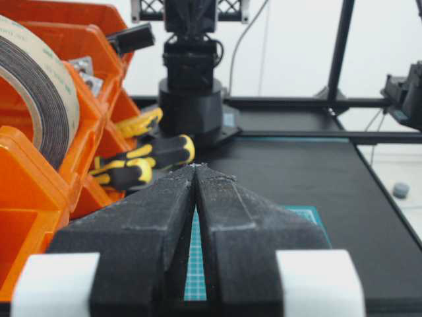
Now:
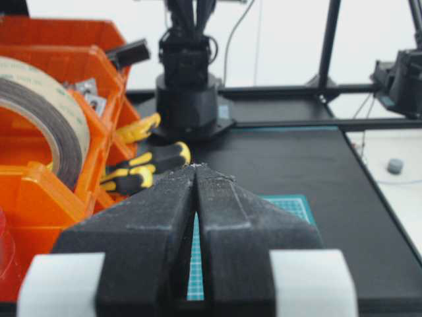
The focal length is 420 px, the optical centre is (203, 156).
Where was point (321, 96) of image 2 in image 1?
[330, 108]
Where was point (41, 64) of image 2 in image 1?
hidden
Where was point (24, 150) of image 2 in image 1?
hidden
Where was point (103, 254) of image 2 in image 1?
on the gripper
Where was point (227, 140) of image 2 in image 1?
[232, 148]
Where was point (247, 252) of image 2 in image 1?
on the gripper
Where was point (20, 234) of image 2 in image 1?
out of view
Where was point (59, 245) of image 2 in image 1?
on the gripper
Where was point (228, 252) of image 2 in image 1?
on the gripper
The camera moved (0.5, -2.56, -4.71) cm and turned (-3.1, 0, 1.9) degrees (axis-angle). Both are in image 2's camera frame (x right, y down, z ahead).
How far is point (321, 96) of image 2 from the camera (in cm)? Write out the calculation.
In image 1: (330, 108)
Lens distortion: small
With the camera's turn undone = (330, 108) rotated by (3.1, 0, -1.9) degrees = (329, 81)
Shift in y = 81 − 96 = -15 px
Pixels from centre = 81 − 156 = -75 px
Depth = (focal length × move down − pixels from centre × move ahead) ÷ shift = (420 × (-2.56) − (-75) × (-4.71)) ÷ (-15) = (-1075.2 − 353.25) ÷ (-15) = -1428.45 ÷ (-15) = 95.2 cm
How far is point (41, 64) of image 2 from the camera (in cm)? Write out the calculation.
In image 1: hidden, so can't triangulate
Estimated depth ≈ 55.6 cm
